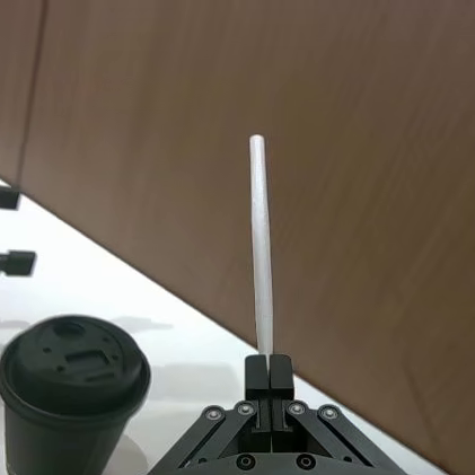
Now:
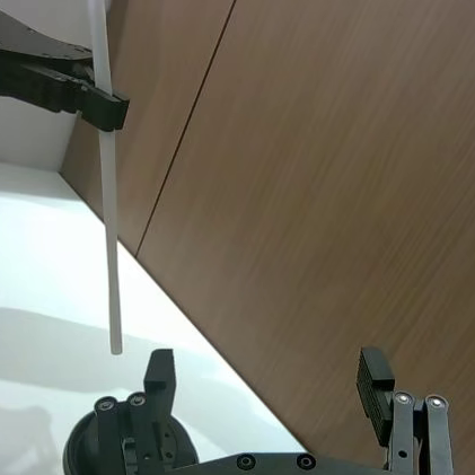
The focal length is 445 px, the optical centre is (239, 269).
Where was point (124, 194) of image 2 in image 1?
out of view
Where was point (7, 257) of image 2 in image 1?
out of view
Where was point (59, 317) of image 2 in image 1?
out of view
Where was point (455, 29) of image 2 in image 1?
out of view
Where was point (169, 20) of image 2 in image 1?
out of view
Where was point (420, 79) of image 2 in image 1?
out of view
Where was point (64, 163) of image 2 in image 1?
out of view
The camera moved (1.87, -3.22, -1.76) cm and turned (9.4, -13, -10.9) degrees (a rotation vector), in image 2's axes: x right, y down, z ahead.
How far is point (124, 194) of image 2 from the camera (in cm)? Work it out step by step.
In image 1: out of view, so can't triangulate
Depth by eye ≈ 79.7 cm
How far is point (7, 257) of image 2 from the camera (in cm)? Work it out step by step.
In image 1: out of view, so can't triangulate
Depth by eye ≈ 60.1 cm
